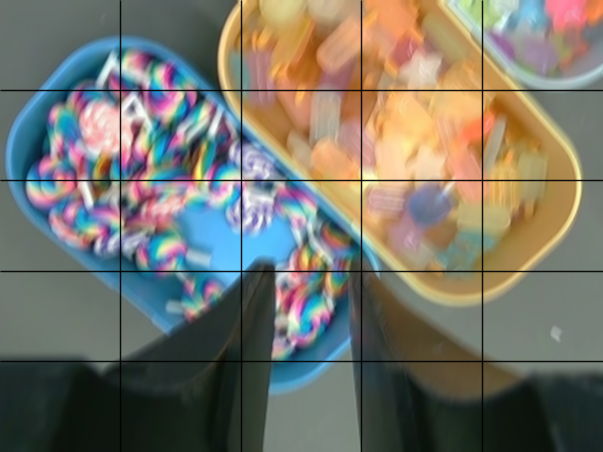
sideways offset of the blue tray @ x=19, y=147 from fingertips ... 13.5 cm left
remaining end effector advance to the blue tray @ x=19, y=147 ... 9.1 cm
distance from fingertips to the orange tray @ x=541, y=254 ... 16.1 cm
